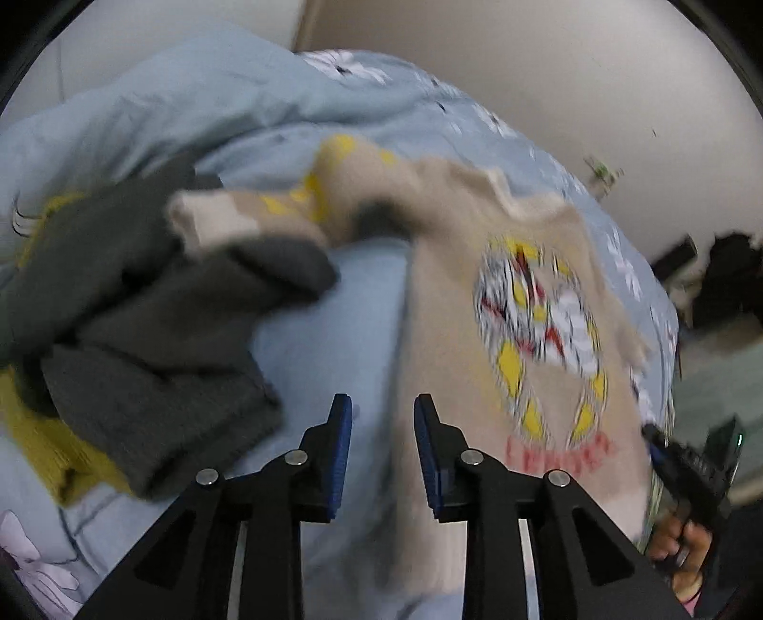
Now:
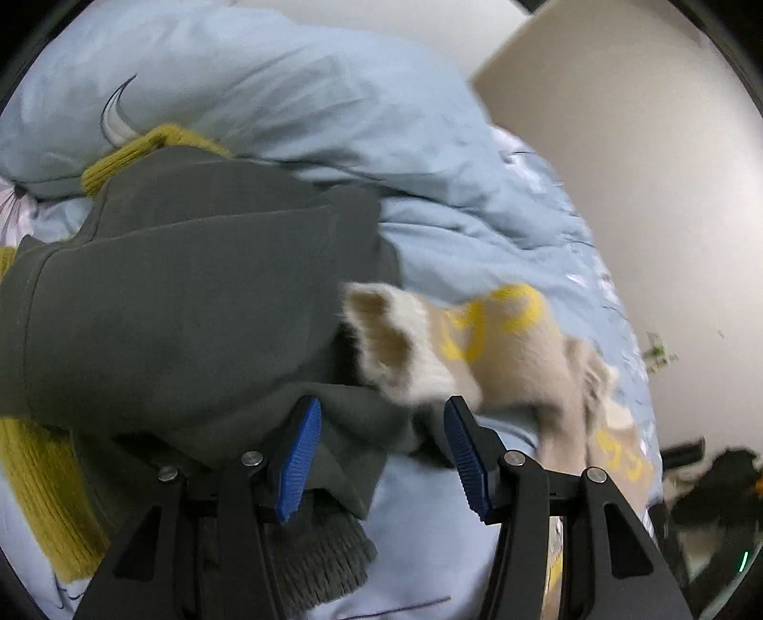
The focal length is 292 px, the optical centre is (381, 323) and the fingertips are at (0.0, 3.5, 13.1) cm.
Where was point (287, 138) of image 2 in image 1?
[122, 160]
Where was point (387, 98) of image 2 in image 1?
[170, 95]
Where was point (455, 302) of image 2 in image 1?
[291, 186]
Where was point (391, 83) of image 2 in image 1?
[171, 84]
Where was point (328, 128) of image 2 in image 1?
[141, 138]
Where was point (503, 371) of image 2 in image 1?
[331, 204]
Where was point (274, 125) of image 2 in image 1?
[110, 159]
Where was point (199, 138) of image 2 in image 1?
[72, 196]
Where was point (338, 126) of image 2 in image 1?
[147, 133]
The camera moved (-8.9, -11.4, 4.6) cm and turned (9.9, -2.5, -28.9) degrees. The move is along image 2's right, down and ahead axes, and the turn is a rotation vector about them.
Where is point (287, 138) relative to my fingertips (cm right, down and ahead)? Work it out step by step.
In image 1: (122, 160)
Lens distortion: too large to triangulate
Estimated depth ≈ 18.2 cm
Right of the camera ≈ -7.2 cm
Down from the camera ≈ -14.2 cm
Offset = (right, down, depth) - fingertips = (-7.2, -14.2, 18.2) - (0.0, 3.5, 13.1) = (-7.2, -17.7, 5.1) cm
Between the fingers? no
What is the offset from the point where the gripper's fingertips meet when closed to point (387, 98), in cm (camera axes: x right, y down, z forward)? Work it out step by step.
In image 1: (170, 95)
Lens distortion: too large to triangulate
Estimated depth ≈ 19.8 cm
Right of the camera ≈ 0.5 cm
Down from the camera ≈ -19.6 cm
Offset = (right, down, depth) - fingertips = (0.5, -19.6, 19.8) - (0.0, 3.5, 13.1) = (0.5, -23.1, 6.7) cm
Between the fingers? no
